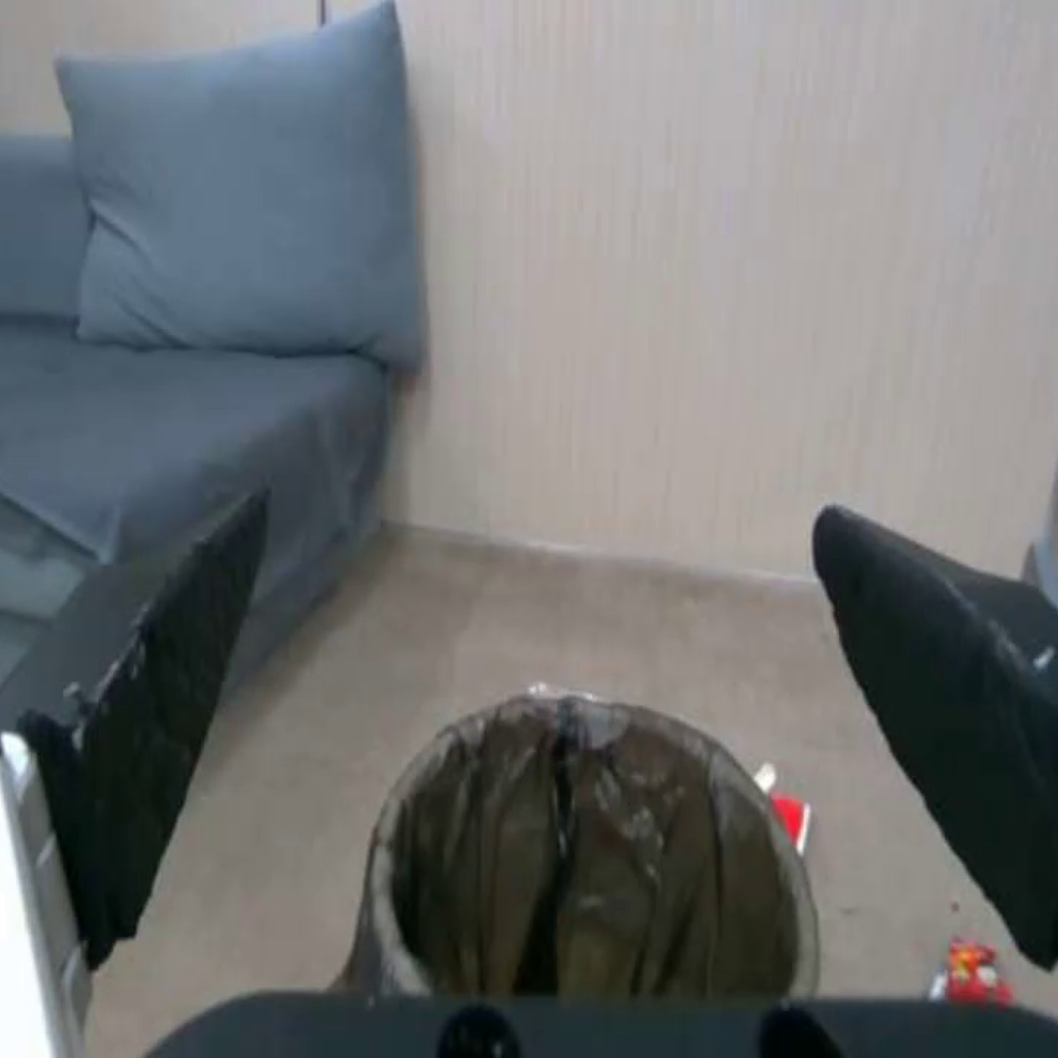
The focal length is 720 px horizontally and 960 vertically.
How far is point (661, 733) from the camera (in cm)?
49.9
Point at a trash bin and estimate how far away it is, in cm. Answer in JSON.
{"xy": [472, 882], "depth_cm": 51.2}
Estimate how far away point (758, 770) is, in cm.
92.6
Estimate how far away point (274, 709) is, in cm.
100.0
